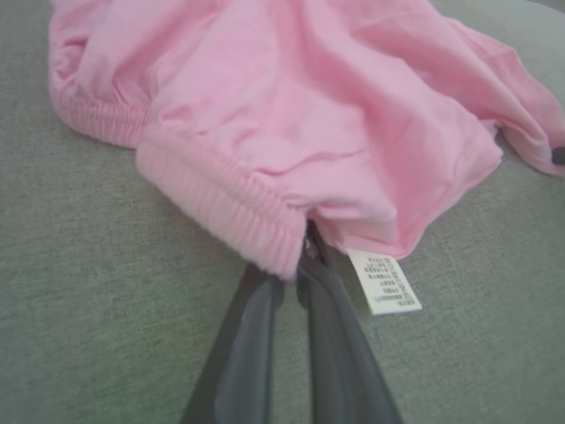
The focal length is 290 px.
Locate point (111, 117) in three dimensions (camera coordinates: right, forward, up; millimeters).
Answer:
(-76, 123, 42)

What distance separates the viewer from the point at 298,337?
4.56 inches

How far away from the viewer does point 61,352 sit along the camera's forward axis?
0.315 ft

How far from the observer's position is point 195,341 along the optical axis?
0.350 feet

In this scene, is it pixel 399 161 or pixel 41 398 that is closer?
pixel 41 398

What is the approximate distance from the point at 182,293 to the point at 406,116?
12.4 centimetres

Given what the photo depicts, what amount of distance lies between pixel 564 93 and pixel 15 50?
0.41 metres

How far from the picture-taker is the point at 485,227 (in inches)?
6.27

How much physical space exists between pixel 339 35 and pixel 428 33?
5.2cm

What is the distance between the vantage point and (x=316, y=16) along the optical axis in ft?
0.49

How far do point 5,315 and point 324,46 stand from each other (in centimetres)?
17.6

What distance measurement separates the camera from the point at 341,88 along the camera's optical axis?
14.4cm

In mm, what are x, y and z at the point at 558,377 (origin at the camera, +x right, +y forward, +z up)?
(134, 137, -81)

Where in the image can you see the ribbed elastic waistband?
(221, 199)

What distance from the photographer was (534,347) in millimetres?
140

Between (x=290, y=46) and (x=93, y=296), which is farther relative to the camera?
(x=290, y=46)

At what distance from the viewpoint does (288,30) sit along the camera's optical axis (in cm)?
14.8
